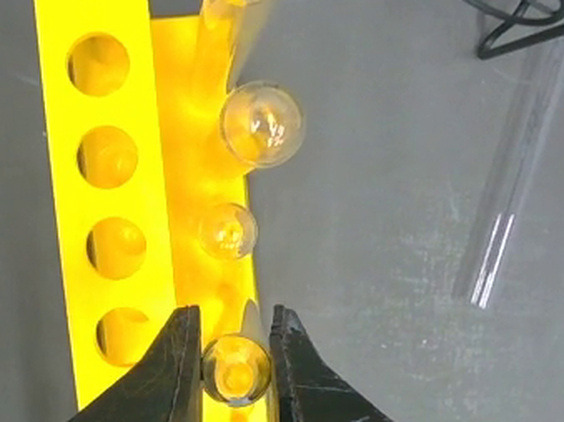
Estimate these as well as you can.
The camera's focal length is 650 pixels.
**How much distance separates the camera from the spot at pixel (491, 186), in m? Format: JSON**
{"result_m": 0.339}

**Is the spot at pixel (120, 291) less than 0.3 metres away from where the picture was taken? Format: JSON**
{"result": true}

